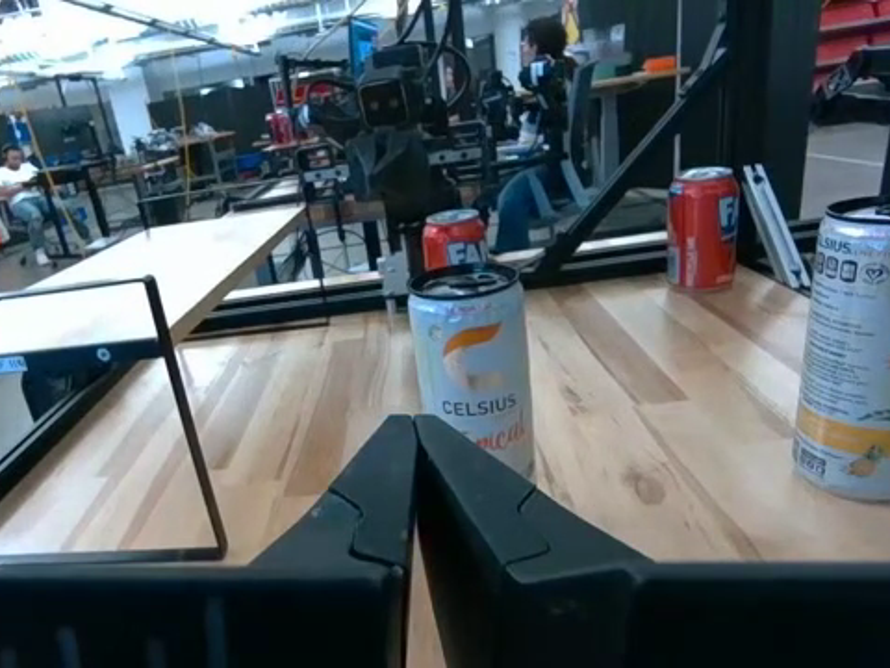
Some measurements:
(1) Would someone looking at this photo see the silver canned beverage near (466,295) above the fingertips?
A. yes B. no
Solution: A. yes
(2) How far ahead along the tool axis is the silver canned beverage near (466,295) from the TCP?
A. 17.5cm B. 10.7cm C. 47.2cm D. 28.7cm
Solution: A. 17.5cm
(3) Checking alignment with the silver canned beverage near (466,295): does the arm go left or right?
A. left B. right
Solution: B. right
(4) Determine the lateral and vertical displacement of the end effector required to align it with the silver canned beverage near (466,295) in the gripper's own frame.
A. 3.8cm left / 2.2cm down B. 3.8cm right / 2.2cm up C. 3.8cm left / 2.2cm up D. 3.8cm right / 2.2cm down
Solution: D. 3.8cm right / 2.2cm down
